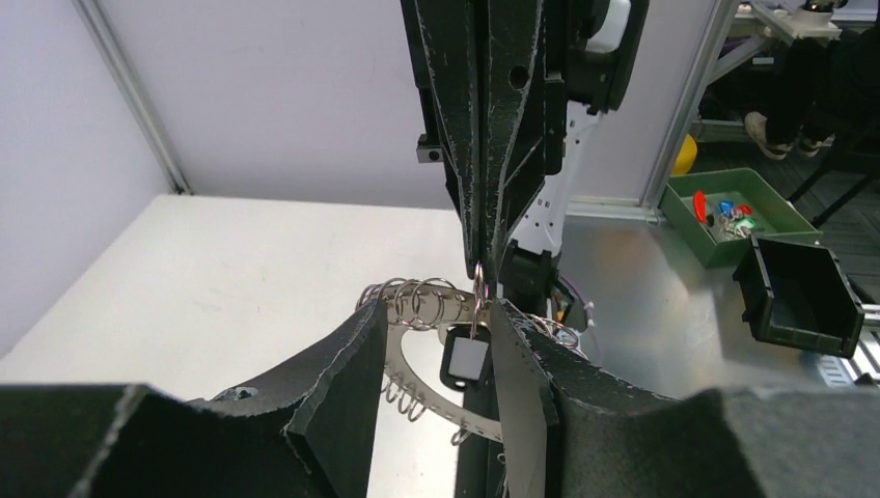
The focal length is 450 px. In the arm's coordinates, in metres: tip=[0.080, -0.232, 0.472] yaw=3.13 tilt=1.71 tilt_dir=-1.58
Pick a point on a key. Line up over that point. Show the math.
Key: pixel (465, 358)
Where the gripper would land: below the image
Offset right in the image ≈ 0.009 m
Offset up in the image ≈ 0.011 m
Image right, in the arm's axes = (cos(yaw), sin(yaw)) = (cos(3.13), sin(3.13)) = (-1.000, 0.012)
Image up, in the arm's axes = (-sin(yaw), cos(yaw)) = (-0.012, -1.000)
Move = offset right * image right + offset up * image up = 0.009 * (-1.000, 0.012) + 0.011 * (-0.012, -1.000) = (-0.009, -0.011) m
Goal = tip + move = (0.080, -0.232) + (-0.009, -0.011) = (0.071, -0.243) m
Distance to move = sqrt((-0.009)^2 + (-0.011)^2) = 0.014 m
Lined up already (within 0.02 m)? 0.014 < 0.02, so yes
